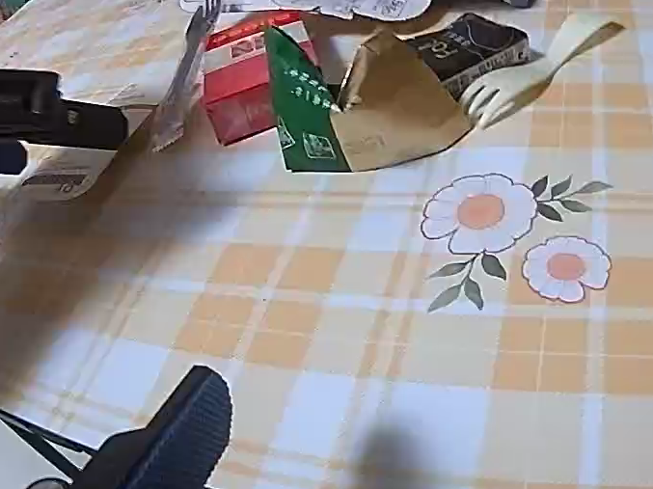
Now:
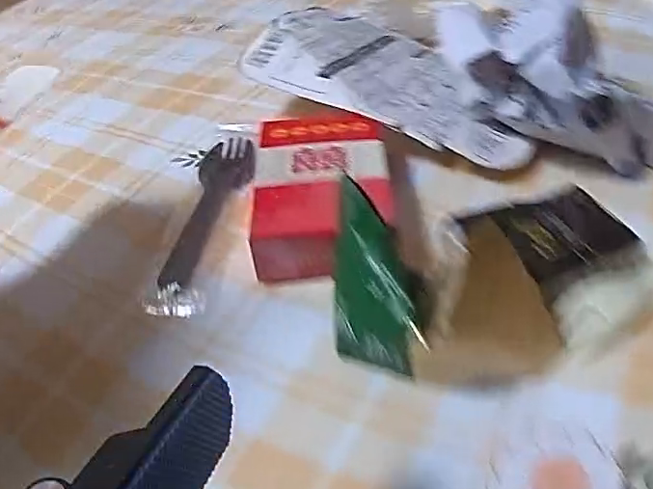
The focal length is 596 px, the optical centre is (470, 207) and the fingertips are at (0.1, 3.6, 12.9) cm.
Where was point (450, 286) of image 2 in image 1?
[357, 73]
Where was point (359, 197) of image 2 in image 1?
[279, 34]
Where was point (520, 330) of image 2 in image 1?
[430, 111]
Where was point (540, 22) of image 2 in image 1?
out of view
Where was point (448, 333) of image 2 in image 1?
[361, 100]
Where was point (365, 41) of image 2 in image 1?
out of view
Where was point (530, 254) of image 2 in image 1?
[431, 58]
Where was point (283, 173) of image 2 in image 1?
[225, 60]
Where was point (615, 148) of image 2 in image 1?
out of view
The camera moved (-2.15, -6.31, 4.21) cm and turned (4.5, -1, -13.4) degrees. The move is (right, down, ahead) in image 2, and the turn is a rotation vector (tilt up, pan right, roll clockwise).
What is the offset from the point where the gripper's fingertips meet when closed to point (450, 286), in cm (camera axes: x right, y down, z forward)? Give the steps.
Match in image 1: (357, 73)
Lens distortion: small
Without the rotation = (357, 73) rotated by (-4.5, 1, 13.4) degrees = (397, 101)
Parallax in y = 101 - 286 = -185 px
Pixels from centre = 101 - 207 = -106 px
Depth = (focal length * move down - pixels from centre * move ahead) / parallax = (596 * (-6.31) - (-106) * 4.21) / (-185) = (-3760.76 - (-446.26)) / (-185) = -3314.5 / (-185) = 17.9 cm
Right of the camera = (x - centre x) * depth / focal length = (450 - 470) * 17.9 / 596 = -0.6 cm
Down from the camera = (y - centre y) * depth / focal length = (286 - 207) * 17.9 / 596 = 2.4 cm
From the fingertips = (right, down, depth) - fingertips = (-0.6, 2.4, 17.9) - (0.1, 3.6, 12.9) = (-0.7, -1.2, 5.0) cm
Between the fingers? no
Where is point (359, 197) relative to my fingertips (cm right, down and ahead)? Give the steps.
Match in image 1: (279, 34)
Lens distortion: too large to triangulate
Estimated depth ~ 18.4 cm
Right of the camera = (x - centre x) * depth / focal length = (359 - 470) * 18.4 / 596 = -3.4 cm
Down from the camera = (y - centre y) * depth / focal length = (197 - 207) * 18.4 / 596 = -0.3 cm
From the fingertips = (right, down, depth) - fingertips = (-3.4, -0.3, 18.4) - (0.1, 3.6, 12.9) = (-3.5, -3.9, 5.5) cm
Between the fingers? no
